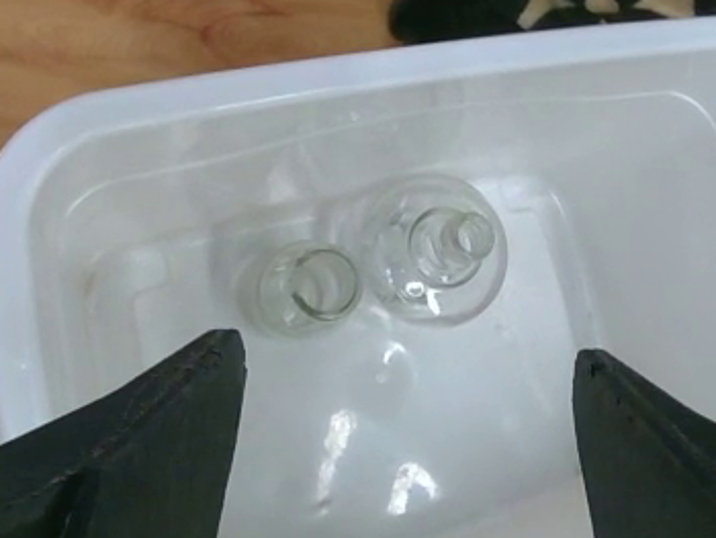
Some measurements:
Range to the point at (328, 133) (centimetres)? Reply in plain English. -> The distance between the lens and the point at (328, 133) is 30.0 centimetres.
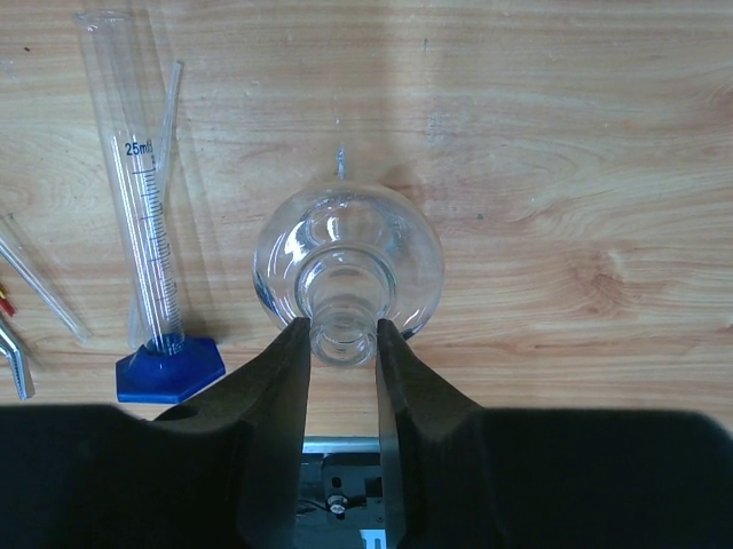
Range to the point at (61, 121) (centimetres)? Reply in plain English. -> The distance between the lens and the point at (61, 121) is 20.1 centimetres.
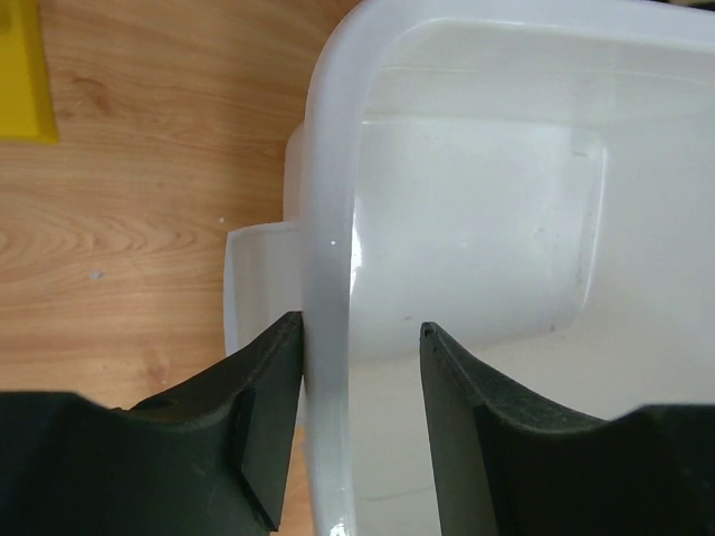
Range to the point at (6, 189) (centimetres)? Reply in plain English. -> The distance between the lens and the point at (6, 189) is 24.4 centimetres.
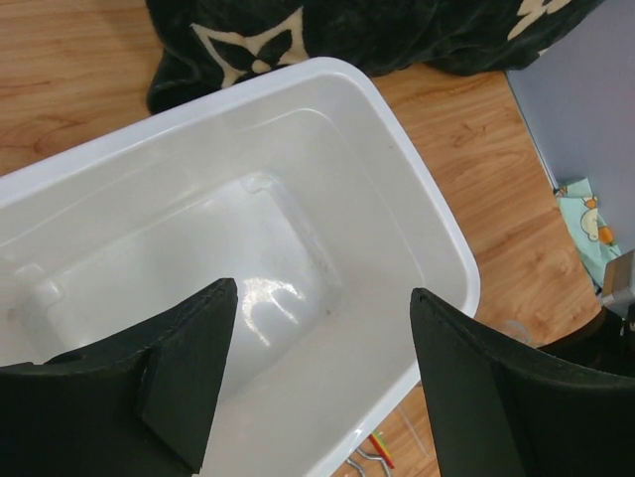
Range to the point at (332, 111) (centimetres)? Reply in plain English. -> The distance between the lens and the point at (332, 111) is 31.8 centimetres.
